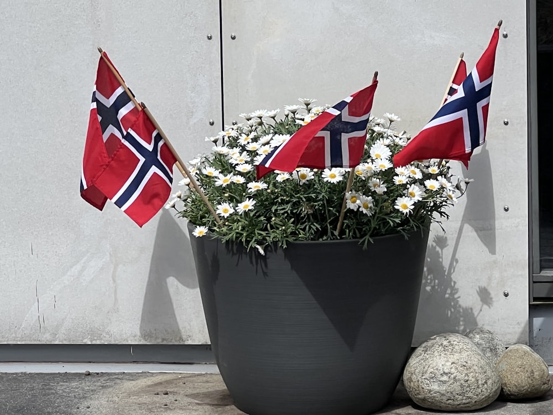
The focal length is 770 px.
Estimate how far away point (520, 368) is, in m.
3.785
